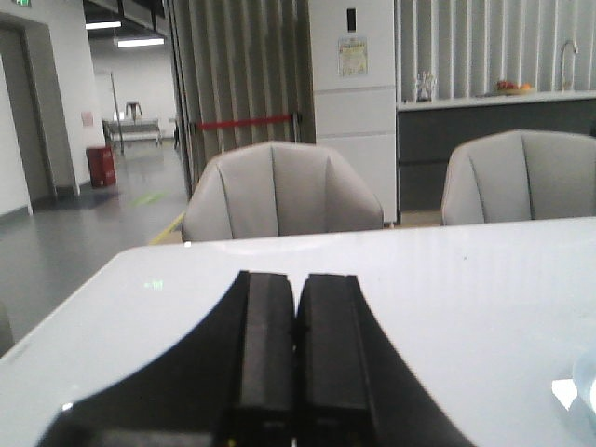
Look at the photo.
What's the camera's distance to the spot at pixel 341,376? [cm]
7.7 cm
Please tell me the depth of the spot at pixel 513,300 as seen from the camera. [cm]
59.4 cm
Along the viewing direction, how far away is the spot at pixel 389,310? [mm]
586 mm
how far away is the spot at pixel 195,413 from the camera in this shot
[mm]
65 mm
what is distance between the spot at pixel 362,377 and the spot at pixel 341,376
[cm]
0.4 cm
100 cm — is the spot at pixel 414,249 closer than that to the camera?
yep
